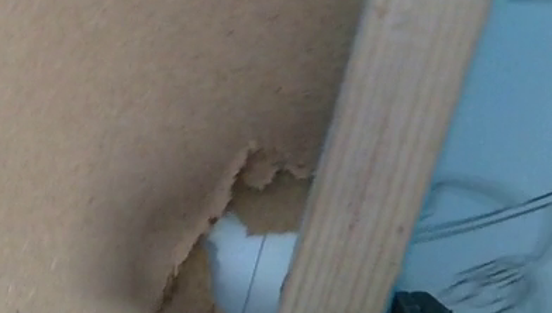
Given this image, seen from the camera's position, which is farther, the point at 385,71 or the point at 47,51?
the point at 47,51

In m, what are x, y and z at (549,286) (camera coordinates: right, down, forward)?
(0.039, 0.019, 0.097)

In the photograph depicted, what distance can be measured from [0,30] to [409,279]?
0.093m

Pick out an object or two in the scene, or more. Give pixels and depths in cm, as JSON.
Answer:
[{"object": "tear", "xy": [234, 257], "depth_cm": 10.9}]

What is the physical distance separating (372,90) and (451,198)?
25 mm

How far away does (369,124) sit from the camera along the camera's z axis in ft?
0.281

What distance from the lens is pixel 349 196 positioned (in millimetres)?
88

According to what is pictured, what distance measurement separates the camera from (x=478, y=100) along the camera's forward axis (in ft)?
0.317

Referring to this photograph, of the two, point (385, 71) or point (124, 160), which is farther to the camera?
point (124, 160)

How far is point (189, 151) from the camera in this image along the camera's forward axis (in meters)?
0.109

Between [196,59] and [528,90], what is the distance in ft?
0.173

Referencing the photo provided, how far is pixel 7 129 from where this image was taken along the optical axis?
12.1cm

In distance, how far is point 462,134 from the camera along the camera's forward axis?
9.8 centimetres

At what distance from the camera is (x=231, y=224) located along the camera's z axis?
0.108 m

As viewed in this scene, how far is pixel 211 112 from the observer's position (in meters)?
0.108

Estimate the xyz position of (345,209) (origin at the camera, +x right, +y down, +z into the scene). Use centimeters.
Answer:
(0.9, 0.7, 8.8)

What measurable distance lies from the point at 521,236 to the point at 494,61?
0.086ft

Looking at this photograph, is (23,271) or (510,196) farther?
(23,271)
